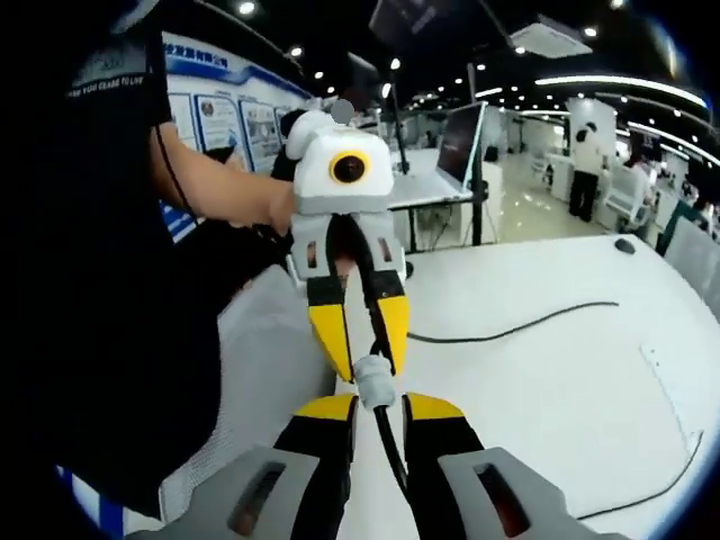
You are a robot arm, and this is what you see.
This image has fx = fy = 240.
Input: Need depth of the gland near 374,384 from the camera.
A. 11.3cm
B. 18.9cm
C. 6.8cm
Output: A.
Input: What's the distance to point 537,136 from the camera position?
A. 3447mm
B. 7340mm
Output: A.
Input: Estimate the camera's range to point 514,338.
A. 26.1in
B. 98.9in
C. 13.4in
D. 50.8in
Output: C.
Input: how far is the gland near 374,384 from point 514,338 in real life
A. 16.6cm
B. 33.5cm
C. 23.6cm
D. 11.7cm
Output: B.
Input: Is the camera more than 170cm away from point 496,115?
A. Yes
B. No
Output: A.
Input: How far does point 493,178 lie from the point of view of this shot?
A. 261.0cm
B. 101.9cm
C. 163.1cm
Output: C.
